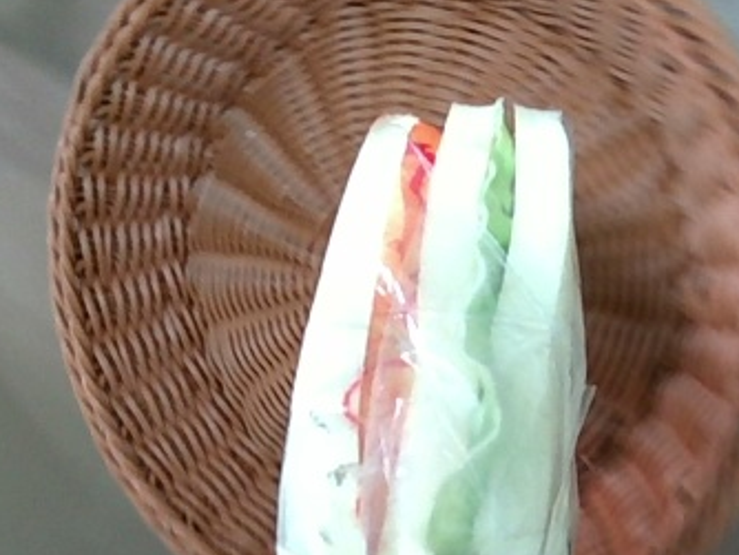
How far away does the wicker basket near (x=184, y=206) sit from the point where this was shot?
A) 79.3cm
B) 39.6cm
B
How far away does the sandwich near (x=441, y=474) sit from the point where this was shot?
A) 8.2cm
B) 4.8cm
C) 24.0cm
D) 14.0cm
D
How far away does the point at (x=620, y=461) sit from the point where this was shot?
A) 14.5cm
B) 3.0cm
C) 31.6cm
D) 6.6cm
C
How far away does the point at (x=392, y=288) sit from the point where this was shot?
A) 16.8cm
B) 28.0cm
A
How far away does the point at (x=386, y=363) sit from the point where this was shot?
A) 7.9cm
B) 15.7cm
B
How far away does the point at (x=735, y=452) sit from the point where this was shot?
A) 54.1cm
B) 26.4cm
B
